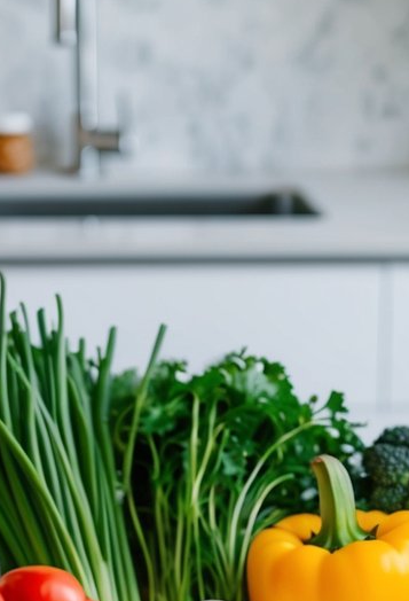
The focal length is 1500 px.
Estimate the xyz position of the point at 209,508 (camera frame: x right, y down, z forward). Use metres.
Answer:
(0.00, 0.18, 1.30)

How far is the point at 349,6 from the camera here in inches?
138

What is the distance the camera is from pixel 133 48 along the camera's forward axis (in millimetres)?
3491

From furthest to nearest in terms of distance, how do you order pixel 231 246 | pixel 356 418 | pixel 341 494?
pixel 231 246 → pixel 356 418 → pixel 341 494

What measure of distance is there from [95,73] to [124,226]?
708 mm

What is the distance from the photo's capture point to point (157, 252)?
8.74 feet

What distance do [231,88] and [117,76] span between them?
27 cm

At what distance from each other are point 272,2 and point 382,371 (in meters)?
1.10

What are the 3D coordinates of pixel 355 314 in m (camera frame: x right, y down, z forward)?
(0.27, 0.03, 2.72)

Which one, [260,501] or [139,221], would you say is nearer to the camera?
[260,501]

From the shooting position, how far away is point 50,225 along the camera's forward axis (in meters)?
2.91

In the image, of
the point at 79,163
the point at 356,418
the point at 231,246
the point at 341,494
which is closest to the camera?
the point at 341,494

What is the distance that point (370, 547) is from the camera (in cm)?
116

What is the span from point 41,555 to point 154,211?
2.16 m

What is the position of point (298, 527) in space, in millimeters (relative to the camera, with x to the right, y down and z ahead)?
(78, 187, 1237)

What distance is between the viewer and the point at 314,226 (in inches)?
111

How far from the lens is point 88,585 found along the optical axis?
1232mm

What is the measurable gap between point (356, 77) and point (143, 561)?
2337 mm

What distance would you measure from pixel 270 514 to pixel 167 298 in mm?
1388

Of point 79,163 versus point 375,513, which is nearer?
point 375,513

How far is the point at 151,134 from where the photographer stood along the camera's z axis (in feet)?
11.6

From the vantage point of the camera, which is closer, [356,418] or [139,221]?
[356,418]

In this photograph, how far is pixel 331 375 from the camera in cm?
274
